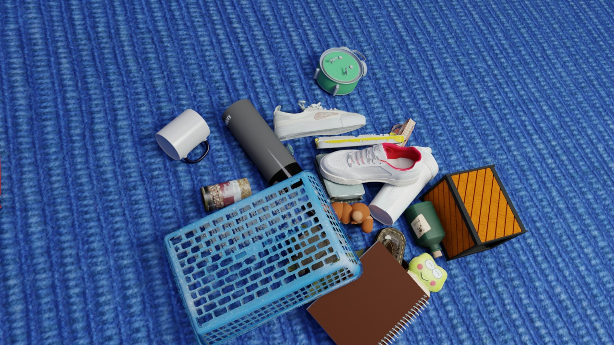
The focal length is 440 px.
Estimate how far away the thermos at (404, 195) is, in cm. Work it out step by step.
Edges: (431, 150), (374, 218)
Physical span across the line of sight ≈ 22.0 cm
Span in pixels = √((431 - 374)² + (218 - 150)²) = 89 px
Depth = focal length · physical span / span in pixels = 440 · 22.0 / 89 = 108.8 cm
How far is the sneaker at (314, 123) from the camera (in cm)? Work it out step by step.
Edges: (273, 126), (364, 116)
Physical span across the line of sight ≈ 23.2 cm
Span in pixels = √((364 - 273)² + (126 - 116)²) = 92 px
Depth = focal length · physical span / span in pixels = 440 · 23.2 / 92 = 111.0 cm
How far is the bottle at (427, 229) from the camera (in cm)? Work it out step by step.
Edges: (415, 203), (439, 257)
Physical span across the line of sight ≈ 14.0 cm
Span in pixels = √((439 - 415)² + (257 - 203)²) = 59 px
Depth = focal length · physical span / span in pixels = 440 · 14.0 / 59 = 104.4 cm
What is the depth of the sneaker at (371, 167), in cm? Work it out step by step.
Edges: (320, 162), (422, 165)
Physical span across the line of sight ≈ 23.4 cm
Span in pixels = √((422 - 320)² + (165 - 162)²) = 102 px
Depth = focal length · physical span / span in pixels = 440 · 23.4 / 102 = 100.9 cm
